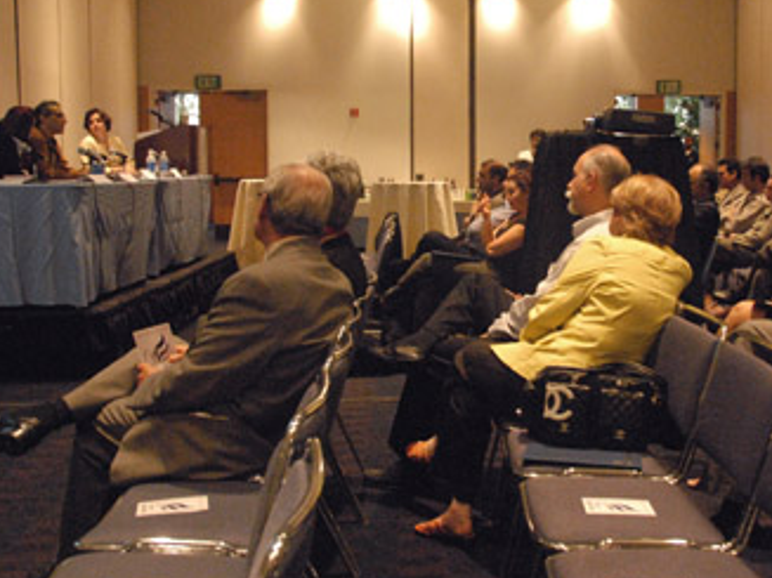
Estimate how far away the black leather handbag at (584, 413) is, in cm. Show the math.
Opposite edges: (521, 407), (665, 407)
Actual size ≈ 39.9 cm
Size in pixels = 665 − 521 = 144 px
Focal length ≈ 920 px
Distance from the camera = focal length × actual size ÷ size in pixels = 920 × 39.9 ÷ 144 = 254.9 cm
